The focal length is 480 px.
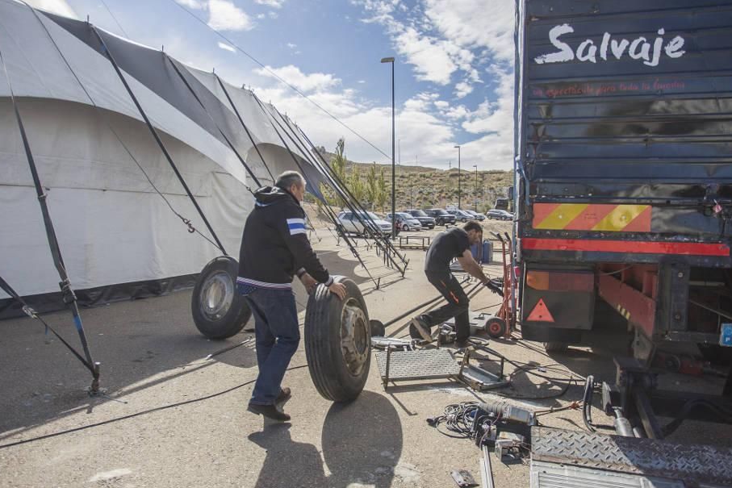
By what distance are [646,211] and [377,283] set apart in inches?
305

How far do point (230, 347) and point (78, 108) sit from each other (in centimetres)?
530

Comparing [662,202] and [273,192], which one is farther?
[273,192]

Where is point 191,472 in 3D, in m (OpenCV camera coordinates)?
(-1.09, 1.43, 3.05)

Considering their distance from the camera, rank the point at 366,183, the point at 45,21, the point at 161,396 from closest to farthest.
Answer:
the point at 161,396
the point at 45,21
the point at 366,183

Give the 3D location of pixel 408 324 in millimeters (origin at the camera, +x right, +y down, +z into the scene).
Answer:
(587, 1104, 6583)

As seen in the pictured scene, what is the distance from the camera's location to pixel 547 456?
2.53m

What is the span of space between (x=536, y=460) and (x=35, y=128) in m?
8.52

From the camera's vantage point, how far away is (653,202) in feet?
9.95

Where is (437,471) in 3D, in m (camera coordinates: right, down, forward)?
(0.45, 1.43, 3.02)

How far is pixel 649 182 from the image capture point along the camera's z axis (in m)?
3.05

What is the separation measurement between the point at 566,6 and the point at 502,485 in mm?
3106

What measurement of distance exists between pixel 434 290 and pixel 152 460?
7398mm

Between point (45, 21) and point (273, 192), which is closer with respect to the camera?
point (273, 192)

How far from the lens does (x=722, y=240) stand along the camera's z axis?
289 centimetres

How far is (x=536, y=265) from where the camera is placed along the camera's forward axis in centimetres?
387

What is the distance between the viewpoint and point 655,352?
3.94 m

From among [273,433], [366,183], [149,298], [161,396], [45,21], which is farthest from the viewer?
[366,183]

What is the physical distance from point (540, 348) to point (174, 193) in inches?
301

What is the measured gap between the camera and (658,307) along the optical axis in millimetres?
3076

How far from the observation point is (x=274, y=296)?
12.2 feet

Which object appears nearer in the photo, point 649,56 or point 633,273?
point 649,56

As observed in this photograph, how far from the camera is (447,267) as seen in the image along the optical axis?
6.15 m
